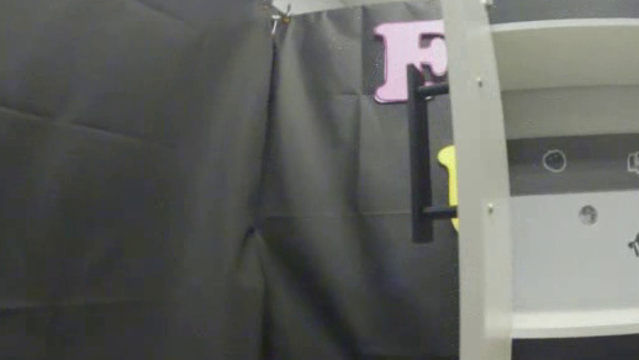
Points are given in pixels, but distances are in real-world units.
Measure how far the spot at [199, 46] and the spot at [613, 94] are from each other.
About 106.3 cm
Measure how far the spot at [383, 285] and the spot at [450, 358] are from each other.
About 27.8 cm
Measure how far the spot at [584, 239] and the spot at [67, 268] are from each other.
About 100.3 cm
I'm trying to figure out if the spot at [450, 358] or the spot at [67, 268] is closer to the camera. Which?
The spot at [67, 268]
How far is the spot at [584, 239] from where the picture was taken?
About 58.3 cm
